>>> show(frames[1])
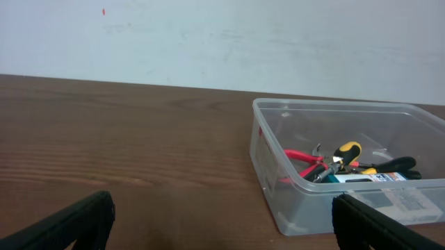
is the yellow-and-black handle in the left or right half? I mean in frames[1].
right

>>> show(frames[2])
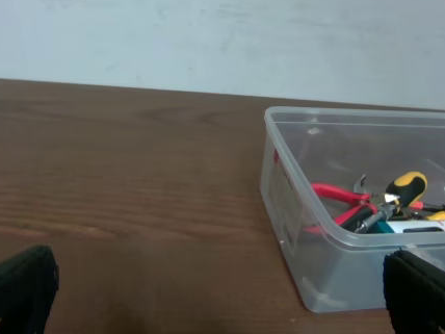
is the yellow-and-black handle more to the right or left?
right

